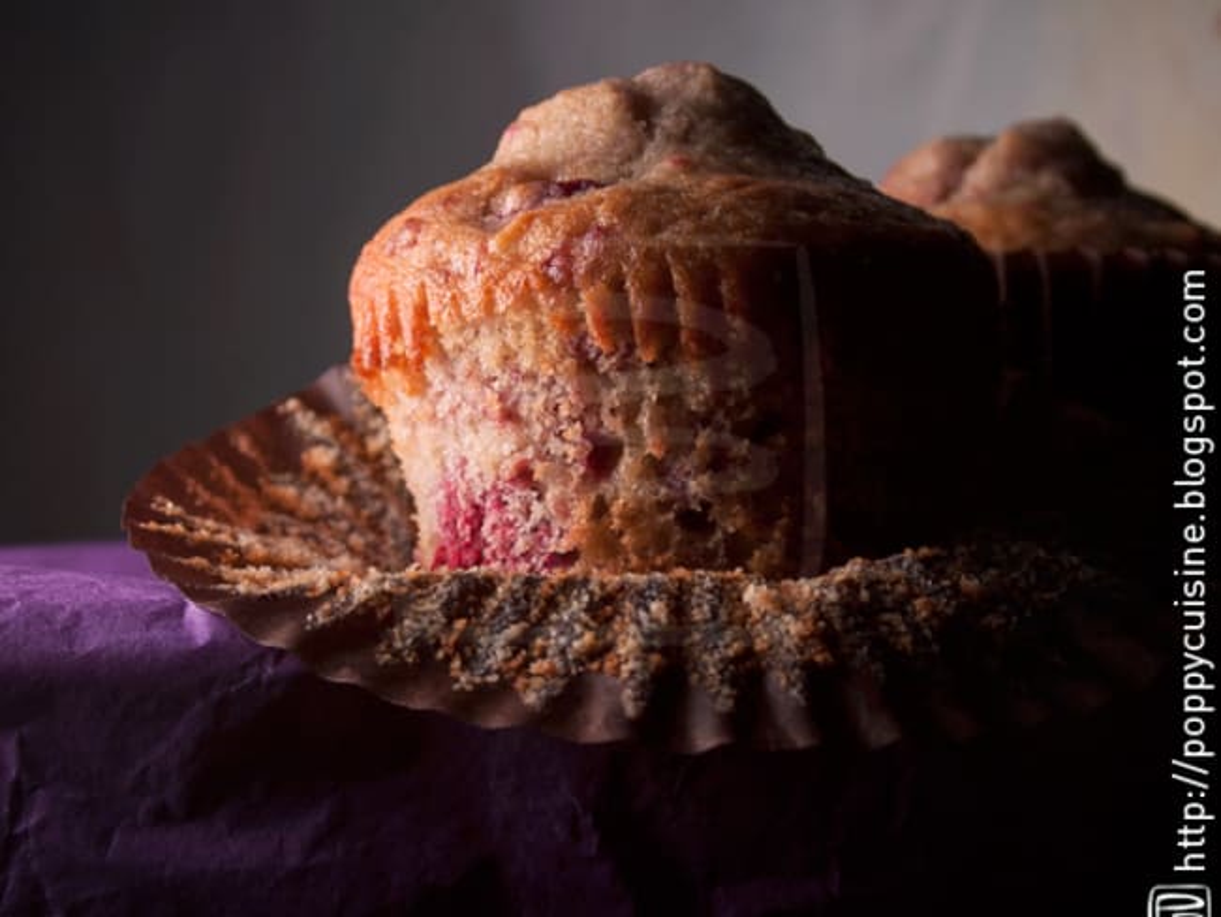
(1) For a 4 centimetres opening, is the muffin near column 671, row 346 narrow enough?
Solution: Nope
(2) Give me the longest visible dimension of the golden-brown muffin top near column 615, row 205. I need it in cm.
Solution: 7.1 centimetres
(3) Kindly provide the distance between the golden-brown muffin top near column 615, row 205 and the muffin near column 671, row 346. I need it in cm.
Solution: 1.7 centimetres
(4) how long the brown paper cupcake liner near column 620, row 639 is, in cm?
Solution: 10.6 centimetres
